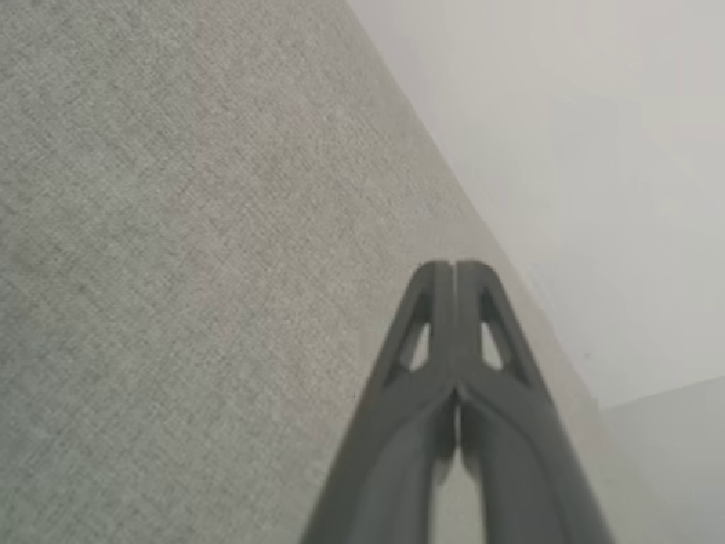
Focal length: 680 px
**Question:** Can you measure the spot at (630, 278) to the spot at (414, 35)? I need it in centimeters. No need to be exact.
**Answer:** Somewhere around 37 centimeters.

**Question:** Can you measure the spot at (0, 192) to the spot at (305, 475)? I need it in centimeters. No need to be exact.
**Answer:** Somewhere around 12 centimeters.

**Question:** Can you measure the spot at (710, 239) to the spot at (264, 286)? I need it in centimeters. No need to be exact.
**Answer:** Somewhere around 60 centimeters.

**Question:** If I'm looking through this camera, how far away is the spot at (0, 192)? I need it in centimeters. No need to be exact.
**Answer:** 18 centimeters or so.

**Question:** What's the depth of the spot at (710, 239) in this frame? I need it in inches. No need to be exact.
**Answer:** I'd estimate 27 inches.

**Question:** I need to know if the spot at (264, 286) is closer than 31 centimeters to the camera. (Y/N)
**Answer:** Y

